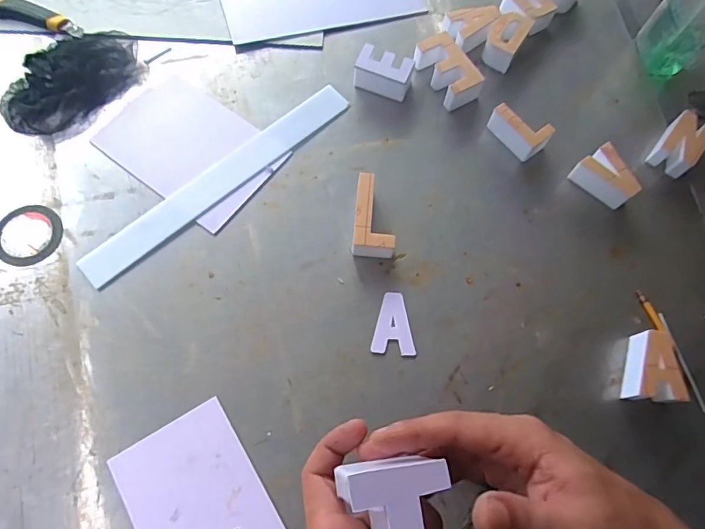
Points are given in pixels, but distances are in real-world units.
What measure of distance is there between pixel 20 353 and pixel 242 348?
27.5 centimetres

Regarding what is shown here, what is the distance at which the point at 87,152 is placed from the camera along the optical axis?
2.290 feet

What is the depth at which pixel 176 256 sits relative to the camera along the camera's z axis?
25.51 inches

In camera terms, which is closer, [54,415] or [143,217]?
[54,415]

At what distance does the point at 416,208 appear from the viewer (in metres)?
0.69

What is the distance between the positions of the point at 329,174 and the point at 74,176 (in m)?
0.37

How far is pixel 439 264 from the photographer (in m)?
0.66

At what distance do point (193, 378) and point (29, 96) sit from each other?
1.595 ft

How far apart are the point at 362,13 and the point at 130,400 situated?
2.291 ft

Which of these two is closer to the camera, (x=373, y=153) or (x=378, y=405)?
(x=378, y=405)

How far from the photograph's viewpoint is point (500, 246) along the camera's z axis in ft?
2.20

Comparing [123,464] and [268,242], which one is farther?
[268,242]

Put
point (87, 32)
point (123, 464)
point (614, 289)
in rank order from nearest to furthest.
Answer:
point (123, 464), point (614, 289), point (87, 32)

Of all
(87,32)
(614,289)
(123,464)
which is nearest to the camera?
(123,464)

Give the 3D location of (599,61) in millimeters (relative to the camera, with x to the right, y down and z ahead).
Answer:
(420, -345, 807)

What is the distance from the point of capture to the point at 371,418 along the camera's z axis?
1.927 feet

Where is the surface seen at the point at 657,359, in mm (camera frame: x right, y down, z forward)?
(371, 116, 576)

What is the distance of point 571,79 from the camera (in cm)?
79.9

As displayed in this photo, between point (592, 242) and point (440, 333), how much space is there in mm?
265

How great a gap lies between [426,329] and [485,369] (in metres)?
0.09

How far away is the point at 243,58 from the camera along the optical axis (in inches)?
30.35

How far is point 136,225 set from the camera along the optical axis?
662mm

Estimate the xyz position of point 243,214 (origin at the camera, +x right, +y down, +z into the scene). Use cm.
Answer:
(-15.5, -7.1, 67.5)
